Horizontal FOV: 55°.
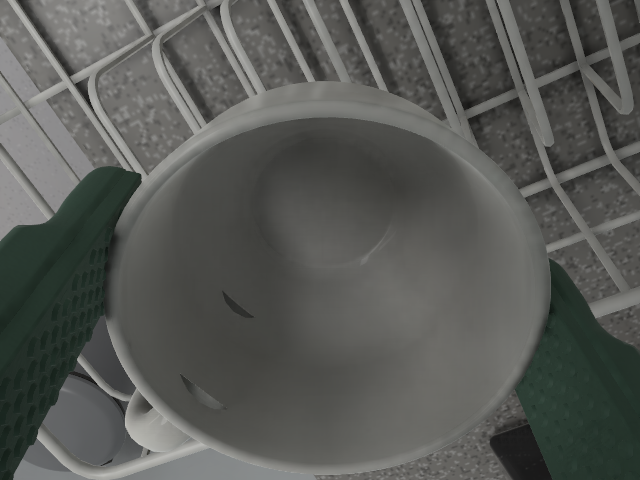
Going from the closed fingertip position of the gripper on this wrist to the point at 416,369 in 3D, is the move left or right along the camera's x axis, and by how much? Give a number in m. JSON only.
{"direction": "right", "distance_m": 0.023}

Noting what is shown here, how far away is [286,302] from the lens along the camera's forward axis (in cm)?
17.4

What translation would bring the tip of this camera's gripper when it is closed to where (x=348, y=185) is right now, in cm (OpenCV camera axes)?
(0.6, -1.7, 2.1)

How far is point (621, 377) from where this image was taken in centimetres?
10.4

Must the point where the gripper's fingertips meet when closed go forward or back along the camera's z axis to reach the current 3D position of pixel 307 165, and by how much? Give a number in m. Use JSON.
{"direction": "forward", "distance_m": 0.019}

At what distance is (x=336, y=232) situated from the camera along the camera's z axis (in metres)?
0.174

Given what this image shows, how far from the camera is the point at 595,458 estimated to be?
0.324 feet

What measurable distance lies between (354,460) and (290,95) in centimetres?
8.4

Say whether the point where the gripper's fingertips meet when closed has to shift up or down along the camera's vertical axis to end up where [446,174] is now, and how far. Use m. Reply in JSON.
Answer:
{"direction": "up", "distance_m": 0.018}

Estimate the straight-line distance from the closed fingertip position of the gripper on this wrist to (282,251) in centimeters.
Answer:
3.3

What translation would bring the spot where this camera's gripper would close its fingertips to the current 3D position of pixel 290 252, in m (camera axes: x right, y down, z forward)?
(-0.010, 0.002, 0.031)

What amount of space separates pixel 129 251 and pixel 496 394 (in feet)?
0.268

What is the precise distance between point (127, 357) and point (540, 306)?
0.274 ft

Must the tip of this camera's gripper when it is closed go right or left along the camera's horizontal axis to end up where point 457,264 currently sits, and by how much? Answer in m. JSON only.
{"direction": "right", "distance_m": 0.034}

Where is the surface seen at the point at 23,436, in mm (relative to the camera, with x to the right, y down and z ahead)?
(-42, 28, 87)

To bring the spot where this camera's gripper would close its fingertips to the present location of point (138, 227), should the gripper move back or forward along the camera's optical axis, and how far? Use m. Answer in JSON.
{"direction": "back", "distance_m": 0.029}

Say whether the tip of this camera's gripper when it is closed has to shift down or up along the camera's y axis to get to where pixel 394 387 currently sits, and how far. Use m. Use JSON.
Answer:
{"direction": "down", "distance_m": 0.035}

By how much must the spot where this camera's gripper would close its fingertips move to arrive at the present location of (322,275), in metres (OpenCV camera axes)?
(-0.001, 0.008, 0.033)

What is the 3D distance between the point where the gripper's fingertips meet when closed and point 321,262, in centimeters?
3.3

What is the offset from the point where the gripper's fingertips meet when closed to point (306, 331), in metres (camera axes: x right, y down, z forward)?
(-0.005, 0.024, 0.026)
